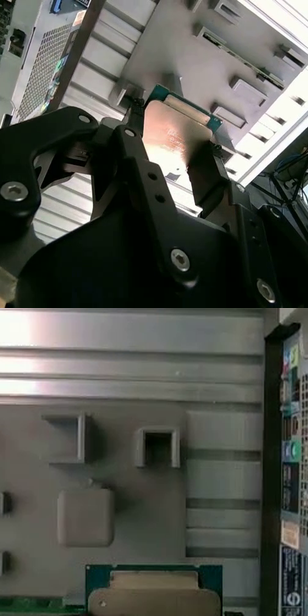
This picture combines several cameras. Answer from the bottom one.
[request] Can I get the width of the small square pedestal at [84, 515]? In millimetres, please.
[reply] Probably around 29mm.
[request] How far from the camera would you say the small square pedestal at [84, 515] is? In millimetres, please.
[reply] It's roughly 251mm from the lens.
